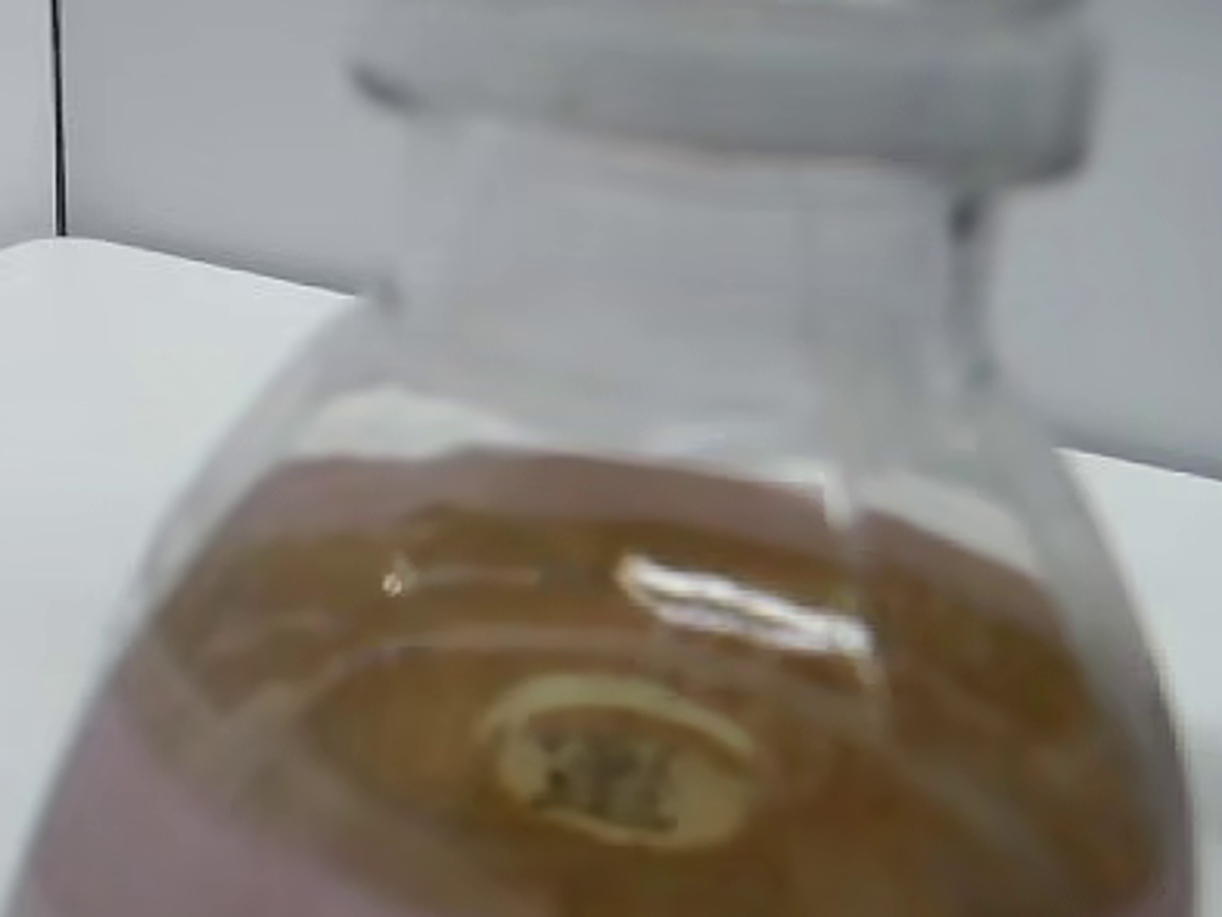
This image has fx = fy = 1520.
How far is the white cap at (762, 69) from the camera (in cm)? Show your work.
True size: about 24.7 cm
Edge pixels: (359, 69), (1092, 69)
Size in pixels = 1092 - 359 = 733 px
Distance = focal length * true size / size in pixels = 1520 * 24.7 / 733 = 51.2 cm
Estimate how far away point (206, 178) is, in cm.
58.3
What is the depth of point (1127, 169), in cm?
46.7
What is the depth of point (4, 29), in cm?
57.2
